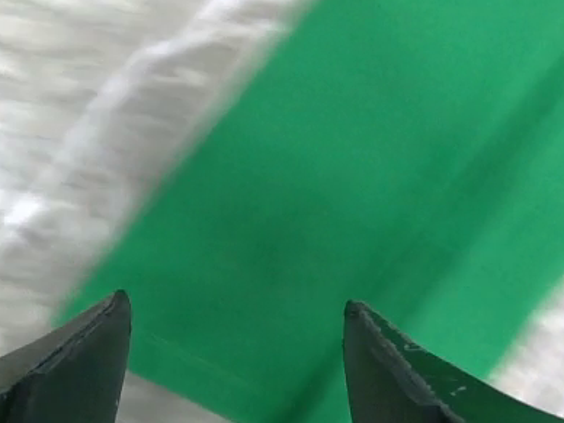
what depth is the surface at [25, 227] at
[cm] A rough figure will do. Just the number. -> 19
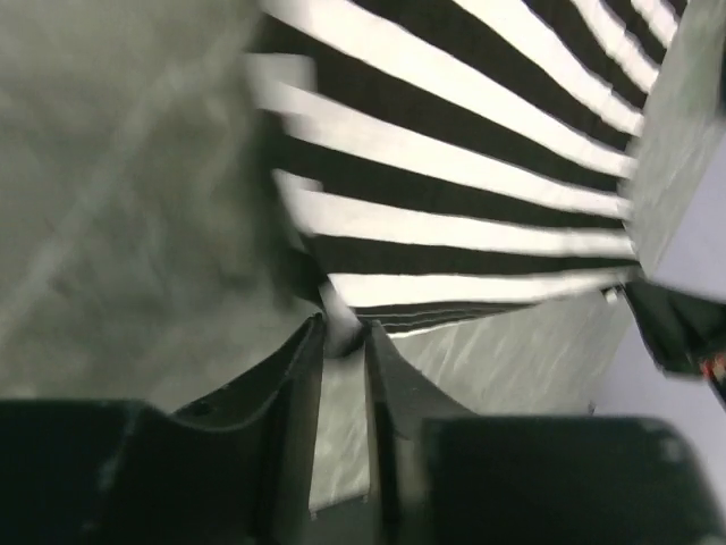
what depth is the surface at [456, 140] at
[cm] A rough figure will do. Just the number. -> 23
